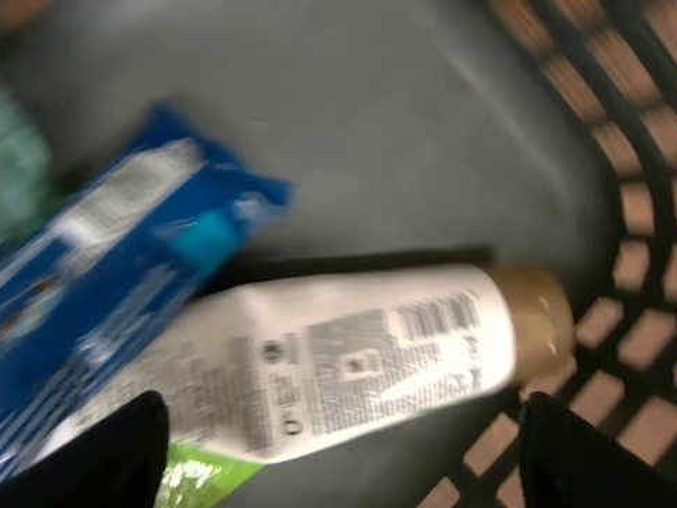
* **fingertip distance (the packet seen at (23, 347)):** 9 centimetres
